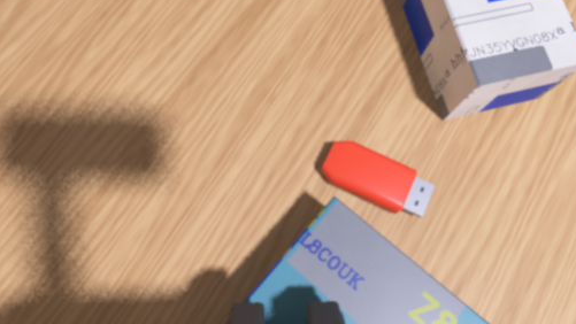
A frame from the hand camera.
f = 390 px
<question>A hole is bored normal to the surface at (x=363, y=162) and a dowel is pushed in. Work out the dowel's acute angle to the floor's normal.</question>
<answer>Roughly 0 deg.</answer>
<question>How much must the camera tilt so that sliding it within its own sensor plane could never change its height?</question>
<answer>Roughly 18 deg.</answer>
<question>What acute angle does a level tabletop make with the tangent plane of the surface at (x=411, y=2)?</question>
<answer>Roughly 90 deg.</answer>
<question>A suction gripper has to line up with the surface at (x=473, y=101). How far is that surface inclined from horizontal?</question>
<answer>Roughly 90 deg.</answer>
